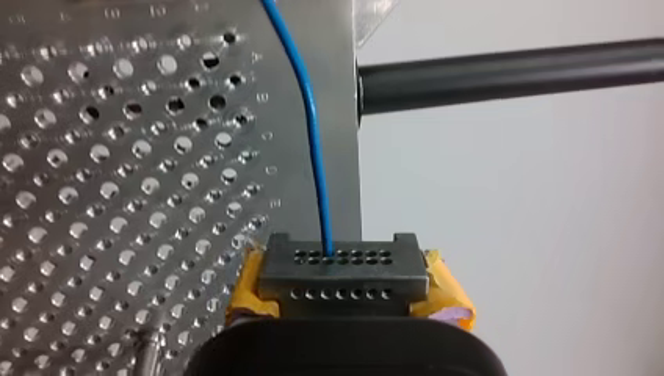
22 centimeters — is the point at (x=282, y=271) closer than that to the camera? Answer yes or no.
yes
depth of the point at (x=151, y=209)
25.1 centimeters
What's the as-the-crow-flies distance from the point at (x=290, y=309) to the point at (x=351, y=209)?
16.1 centimeters
